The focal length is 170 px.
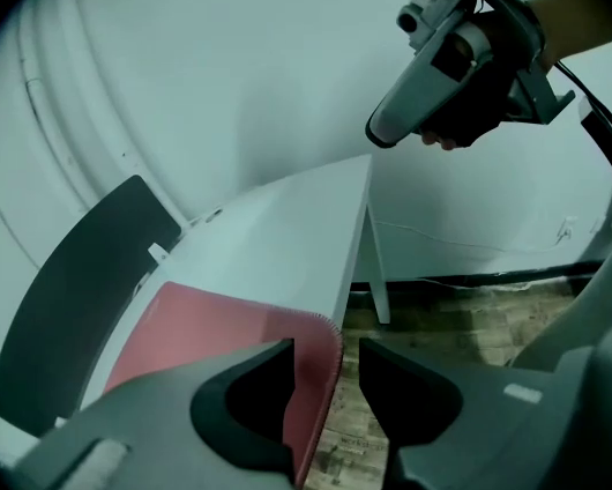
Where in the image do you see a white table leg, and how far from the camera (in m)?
(379, 273), 0.627 m

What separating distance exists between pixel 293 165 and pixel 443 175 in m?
0.464

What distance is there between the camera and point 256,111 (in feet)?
1.463

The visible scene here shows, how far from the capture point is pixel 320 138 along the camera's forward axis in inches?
18.10

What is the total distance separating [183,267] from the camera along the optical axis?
33.7 cm

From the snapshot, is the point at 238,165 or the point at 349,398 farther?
the point at 349,398

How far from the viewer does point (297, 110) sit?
0.421 metres

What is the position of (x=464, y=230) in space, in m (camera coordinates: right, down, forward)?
(0.592, -0.067, 0.504)

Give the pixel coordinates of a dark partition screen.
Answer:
(69, 303)

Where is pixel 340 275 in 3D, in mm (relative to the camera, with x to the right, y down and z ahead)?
(30, 27, 148)

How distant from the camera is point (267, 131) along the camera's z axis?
0.482 metres

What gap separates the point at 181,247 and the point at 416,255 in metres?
0.852

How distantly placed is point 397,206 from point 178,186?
2.740 feet

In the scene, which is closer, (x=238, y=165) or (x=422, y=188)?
(x=422, y=188)

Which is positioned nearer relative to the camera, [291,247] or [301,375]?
[301,375]

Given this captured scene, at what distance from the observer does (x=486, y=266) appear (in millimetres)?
587

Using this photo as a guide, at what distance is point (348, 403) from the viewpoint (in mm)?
666

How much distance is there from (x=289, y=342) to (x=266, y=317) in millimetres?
68

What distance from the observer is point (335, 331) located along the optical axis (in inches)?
4.36
